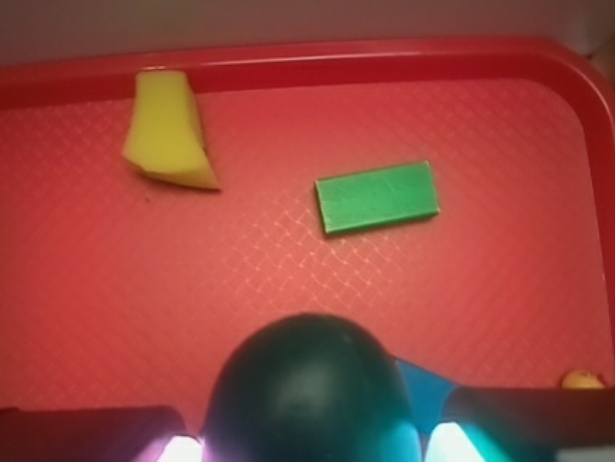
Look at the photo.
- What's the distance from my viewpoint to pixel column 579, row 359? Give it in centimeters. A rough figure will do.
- roughly 26 centimeters
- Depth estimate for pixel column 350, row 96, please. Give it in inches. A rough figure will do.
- roughly 11 inches
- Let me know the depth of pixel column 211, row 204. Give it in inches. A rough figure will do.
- roughly 10 inches
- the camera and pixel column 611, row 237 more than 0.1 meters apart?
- yes
